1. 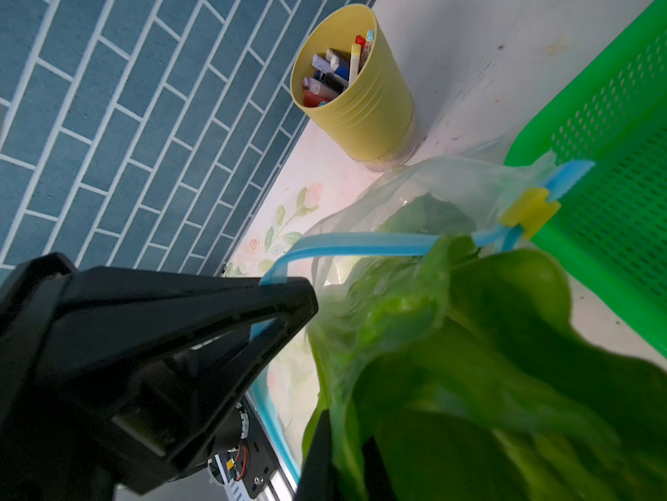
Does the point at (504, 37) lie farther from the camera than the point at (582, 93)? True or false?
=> true
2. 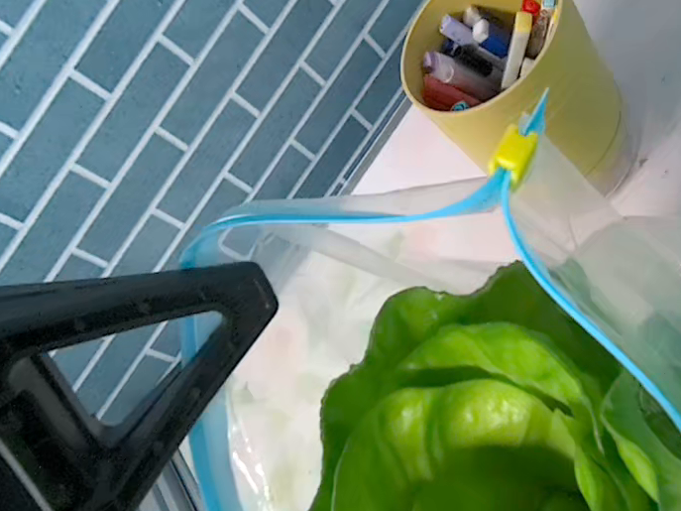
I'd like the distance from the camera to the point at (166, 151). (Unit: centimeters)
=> The point at (166, 151) sits about 62.4 cm away.
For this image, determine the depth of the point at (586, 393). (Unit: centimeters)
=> I'd say 16.7 cm.
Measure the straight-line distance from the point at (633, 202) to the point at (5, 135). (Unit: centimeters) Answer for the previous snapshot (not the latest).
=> My estimate is 71.1 cm.
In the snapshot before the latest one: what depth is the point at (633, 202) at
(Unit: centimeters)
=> 26.1 cm from the camera.
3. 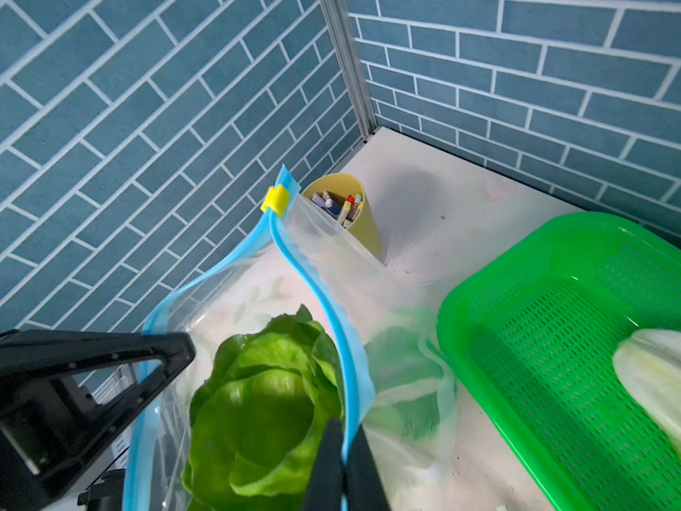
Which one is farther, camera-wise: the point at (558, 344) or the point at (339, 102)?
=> The point at (339, 102) lies farther out.
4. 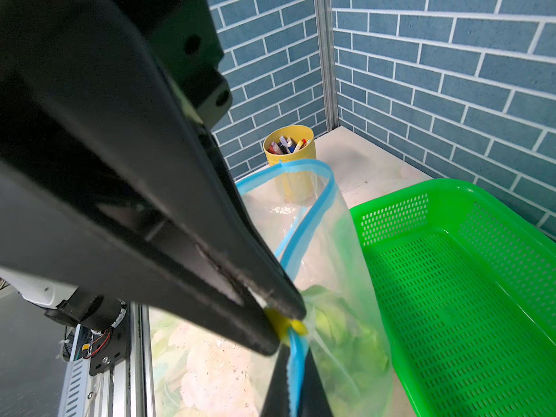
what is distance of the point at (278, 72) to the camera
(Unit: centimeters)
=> That's 70.0 cm.
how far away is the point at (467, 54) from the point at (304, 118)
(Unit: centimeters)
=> My estimate is 48.1 cm.
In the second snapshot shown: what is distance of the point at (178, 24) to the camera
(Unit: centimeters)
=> I'd say 57.8 cm.
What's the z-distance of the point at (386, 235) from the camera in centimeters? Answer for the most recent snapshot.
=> I'd say 45.6 cm.
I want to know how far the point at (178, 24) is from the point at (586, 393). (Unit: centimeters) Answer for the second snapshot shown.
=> Straight line: 50.4 cm.
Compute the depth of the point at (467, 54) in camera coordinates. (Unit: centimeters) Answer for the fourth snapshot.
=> 40.0 cm or so.
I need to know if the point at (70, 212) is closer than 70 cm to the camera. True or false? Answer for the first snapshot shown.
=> true
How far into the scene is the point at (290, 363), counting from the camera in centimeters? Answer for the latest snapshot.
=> That's 7.7 cm.
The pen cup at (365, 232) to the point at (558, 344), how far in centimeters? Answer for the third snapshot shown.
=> Just about 29.7 cm.
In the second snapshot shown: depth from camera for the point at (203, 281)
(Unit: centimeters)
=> 17.1 cm, roughly.
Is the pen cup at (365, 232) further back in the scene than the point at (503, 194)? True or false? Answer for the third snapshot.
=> false
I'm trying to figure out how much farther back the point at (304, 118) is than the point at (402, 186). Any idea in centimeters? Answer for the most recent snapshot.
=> 24.9 cm behind.
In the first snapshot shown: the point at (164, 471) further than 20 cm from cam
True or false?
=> false
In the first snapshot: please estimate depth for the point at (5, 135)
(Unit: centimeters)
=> Its depth is about 36.5 cm.
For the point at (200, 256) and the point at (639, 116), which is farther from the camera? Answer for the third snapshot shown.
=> The point at (200, 256), by depth.
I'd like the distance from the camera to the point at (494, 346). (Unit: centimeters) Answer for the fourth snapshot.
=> It's roughly 31.6 cm from the lens.
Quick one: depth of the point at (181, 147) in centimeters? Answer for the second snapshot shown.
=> Around 62.9 cm.
